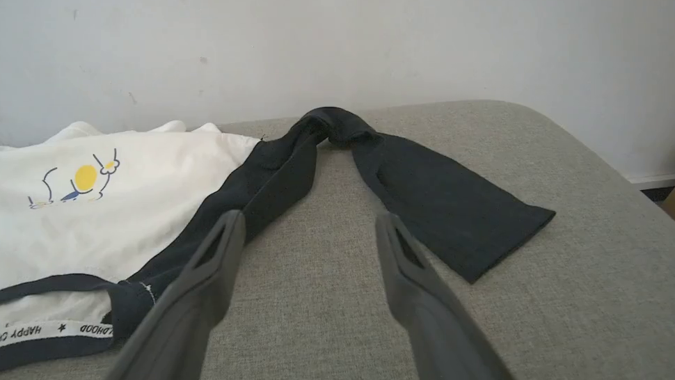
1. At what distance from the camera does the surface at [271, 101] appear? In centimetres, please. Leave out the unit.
52.5
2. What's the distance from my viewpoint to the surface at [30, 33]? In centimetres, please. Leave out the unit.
42.1
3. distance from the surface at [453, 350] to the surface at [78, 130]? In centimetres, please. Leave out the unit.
46.5
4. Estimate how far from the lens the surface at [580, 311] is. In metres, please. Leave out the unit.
0.220
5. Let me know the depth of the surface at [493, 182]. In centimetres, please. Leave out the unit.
31.1
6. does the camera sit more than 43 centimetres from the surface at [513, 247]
Nope.
